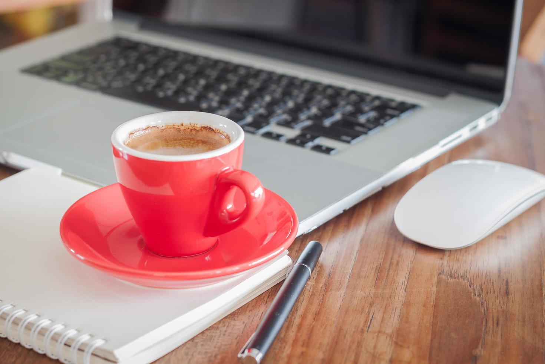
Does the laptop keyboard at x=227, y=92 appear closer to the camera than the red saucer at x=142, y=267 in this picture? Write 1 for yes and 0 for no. 0
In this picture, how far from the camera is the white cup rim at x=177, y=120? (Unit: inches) 15.4 in
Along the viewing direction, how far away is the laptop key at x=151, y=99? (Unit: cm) 57.6 cm
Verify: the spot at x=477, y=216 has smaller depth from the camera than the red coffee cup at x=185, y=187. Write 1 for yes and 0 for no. 0
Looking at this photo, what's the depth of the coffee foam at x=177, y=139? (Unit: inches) 15.2 in
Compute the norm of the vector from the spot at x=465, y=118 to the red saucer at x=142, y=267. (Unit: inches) 10.8 in
